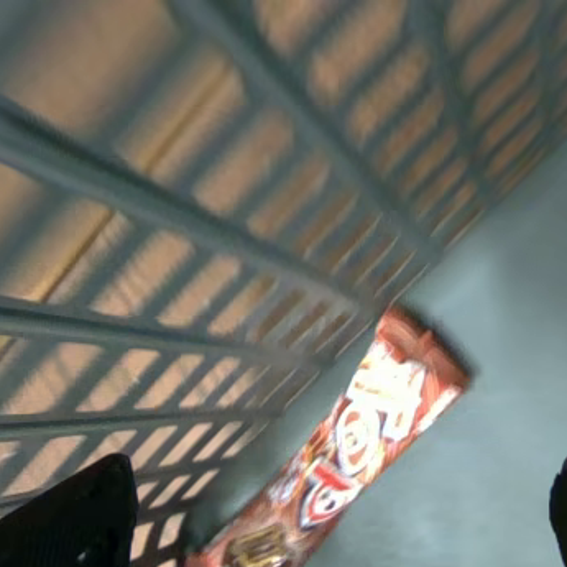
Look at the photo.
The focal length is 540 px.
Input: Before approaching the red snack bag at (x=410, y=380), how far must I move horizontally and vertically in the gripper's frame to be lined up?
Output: 1.4 inches right; 3.4 inches down.
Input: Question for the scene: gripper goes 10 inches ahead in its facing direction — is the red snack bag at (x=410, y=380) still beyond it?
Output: No.
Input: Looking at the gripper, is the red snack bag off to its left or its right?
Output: Right.
